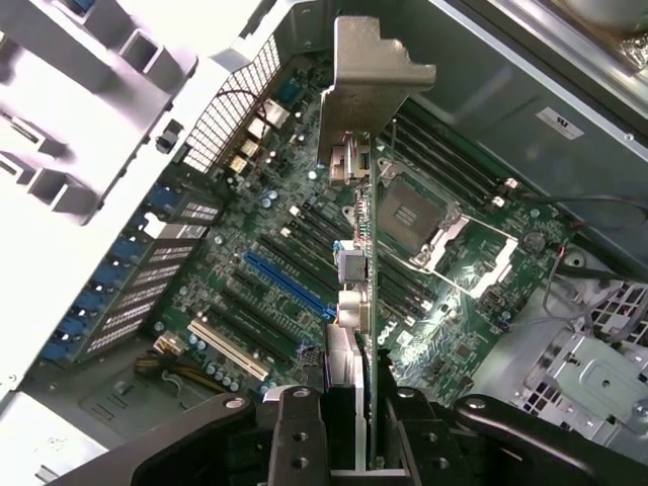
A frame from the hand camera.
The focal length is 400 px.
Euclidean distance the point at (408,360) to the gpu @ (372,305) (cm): 27.1
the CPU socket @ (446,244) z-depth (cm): 36.3
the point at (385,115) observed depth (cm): 11.6
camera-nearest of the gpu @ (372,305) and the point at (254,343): gpu @ (372,305)
